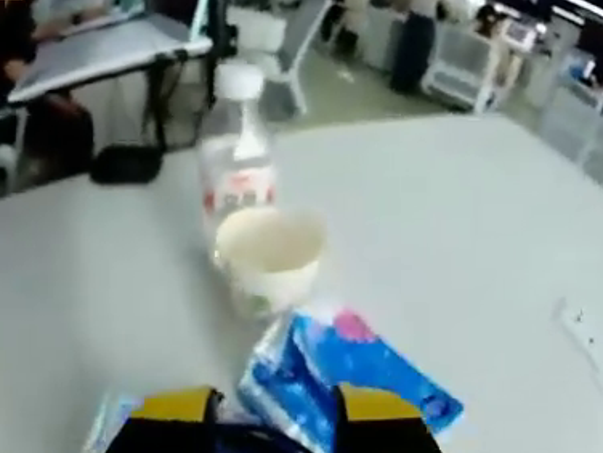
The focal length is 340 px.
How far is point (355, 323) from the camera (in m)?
0.247
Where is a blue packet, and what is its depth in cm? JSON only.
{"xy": [308, 355], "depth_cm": 21.0}
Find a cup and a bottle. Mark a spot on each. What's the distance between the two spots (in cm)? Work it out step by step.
Cup: at (270, 248), depth ≈ 23.7 cm
Bottle: at (234, 146), depth ≈ 21.7 cm
Difference across the image ≈ 7.0 cm
Depth difference = 23.7 − 21.7 = 2.0 cm
Distance = √(difference across the image² + depth difference²) = √(7.0² + 2.0²) = 7.3 cm
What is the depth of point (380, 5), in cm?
316.3
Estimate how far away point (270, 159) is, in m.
0.234
